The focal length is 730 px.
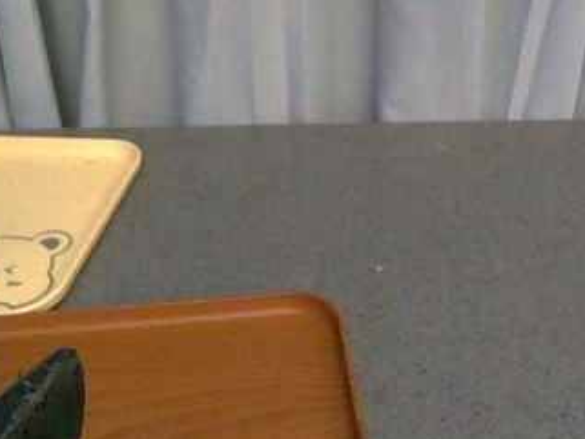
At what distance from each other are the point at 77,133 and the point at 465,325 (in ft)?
1.37

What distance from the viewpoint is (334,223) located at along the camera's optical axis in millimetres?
553

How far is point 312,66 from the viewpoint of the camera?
664mm

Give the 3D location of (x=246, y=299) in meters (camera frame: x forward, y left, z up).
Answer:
(0.464, 0.029, -0.051)

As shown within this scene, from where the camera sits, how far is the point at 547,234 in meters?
0.53

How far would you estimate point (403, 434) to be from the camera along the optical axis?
384 mm

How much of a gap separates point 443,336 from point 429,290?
4.4 cm

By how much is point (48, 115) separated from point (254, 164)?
0.22 m

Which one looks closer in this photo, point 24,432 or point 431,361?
point 24,432

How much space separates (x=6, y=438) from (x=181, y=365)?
358 mm

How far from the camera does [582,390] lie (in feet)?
1.33

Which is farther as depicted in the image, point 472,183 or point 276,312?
point 472,183

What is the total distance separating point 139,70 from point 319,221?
246 mm

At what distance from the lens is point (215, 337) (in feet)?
1.47

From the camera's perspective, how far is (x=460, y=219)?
1.807 feet

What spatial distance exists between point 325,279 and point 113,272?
147 mm

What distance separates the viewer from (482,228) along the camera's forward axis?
1.765 feet

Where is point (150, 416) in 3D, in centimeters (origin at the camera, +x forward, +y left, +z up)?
(40.1, 7.7, -10.7)

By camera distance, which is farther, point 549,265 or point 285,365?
point 549,265

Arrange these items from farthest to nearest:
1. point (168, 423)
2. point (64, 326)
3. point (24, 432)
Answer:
point (64, 326) > point (168, 423) > point (24, 432)

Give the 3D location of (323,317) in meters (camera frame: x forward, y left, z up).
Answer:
(0.457, -0.020, -0.062)

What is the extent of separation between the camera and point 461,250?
0.52m

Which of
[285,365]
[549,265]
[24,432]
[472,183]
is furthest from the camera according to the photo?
[472,183]
